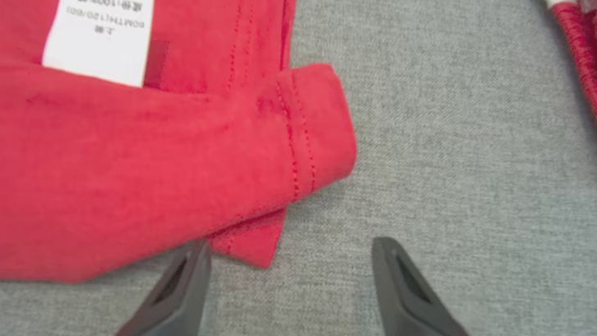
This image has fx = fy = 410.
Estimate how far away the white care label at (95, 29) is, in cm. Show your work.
True span ≈ 2.7 cm
Endpoints: (53, 22), (149, 38)
Span in the image = √((149 - 53)² + (38 - 22)²) = 97 px
Distance = focal length × true span / span in the image = 410 × 2.7 / 97 = 11.4 cm
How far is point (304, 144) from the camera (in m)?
0.114
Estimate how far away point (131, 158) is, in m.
0.111
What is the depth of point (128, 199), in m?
0.108
